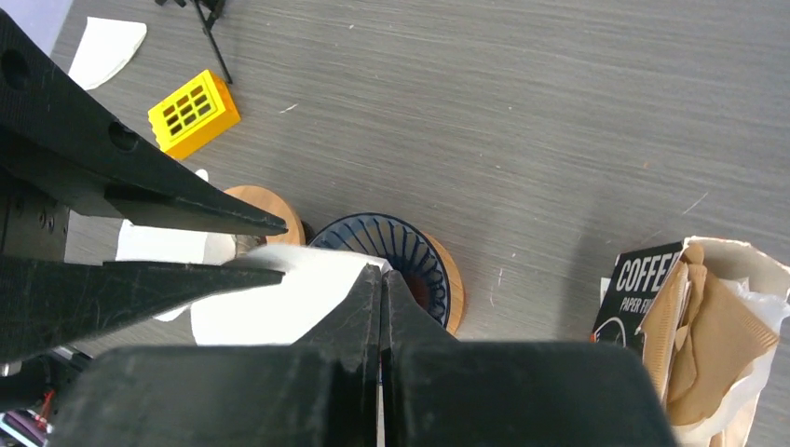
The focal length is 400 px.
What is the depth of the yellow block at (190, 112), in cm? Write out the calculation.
Physical size ~ 6.9 cm
Endpoints: (176, 91), (209, 141)
Size in pixels = sqrt((209 - 176)**2 + (141 - 91)**2) = 60 px
Distance = focal length * physical size / size in pixels = 400 * 6.9 / 60 = 46.0 cm
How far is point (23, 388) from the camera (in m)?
0.472
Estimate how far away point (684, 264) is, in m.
0.255
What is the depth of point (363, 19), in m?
0.479
